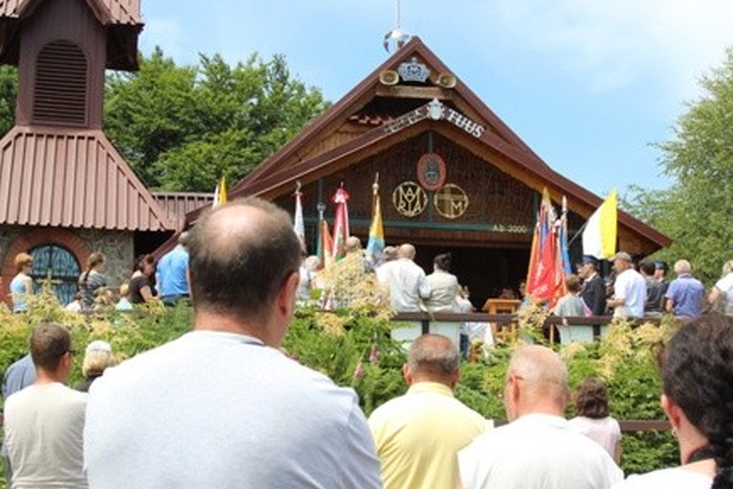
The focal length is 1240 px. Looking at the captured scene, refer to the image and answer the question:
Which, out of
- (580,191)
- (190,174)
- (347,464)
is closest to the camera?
(347,464)

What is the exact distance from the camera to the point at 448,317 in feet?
39.7

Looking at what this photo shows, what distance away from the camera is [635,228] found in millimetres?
23014

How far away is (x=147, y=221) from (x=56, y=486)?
58.1 ft

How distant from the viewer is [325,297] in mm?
11487

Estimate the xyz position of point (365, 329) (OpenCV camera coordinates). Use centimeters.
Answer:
(-1, 76, 1099)

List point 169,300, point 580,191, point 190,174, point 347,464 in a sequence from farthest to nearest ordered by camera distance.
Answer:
1. point 190,174
2. point 580,191
3. point 169,300
4. point 347,464

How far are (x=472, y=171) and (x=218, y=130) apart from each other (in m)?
30.9

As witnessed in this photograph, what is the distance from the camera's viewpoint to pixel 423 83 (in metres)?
25.0

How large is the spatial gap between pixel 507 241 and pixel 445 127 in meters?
2.65

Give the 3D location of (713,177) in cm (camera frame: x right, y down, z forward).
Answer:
(1371, -264, 4908)

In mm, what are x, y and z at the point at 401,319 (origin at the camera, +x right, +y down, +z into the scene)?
(330, 717, 11834)

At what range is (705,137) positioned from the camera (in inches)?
1940

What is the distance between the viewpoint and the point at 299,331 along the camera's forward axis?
10777 millimetres

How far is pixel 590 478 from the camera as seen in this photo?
171 inches

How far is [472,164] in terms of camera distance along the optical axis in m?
23.2

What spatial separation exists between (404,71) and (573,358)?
548 inches

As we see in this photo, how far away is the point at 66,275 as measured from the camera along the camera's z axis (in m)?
22.9

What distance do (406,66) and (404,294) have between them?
1228cm

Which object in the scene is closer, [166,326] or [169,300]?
[166,326]

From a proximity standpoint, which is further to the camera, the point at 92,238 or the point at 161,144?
the point at 161,144

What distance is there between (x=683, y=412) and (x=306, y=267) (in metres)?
12.5

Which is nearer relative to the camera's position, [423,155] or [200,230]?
[200,230]
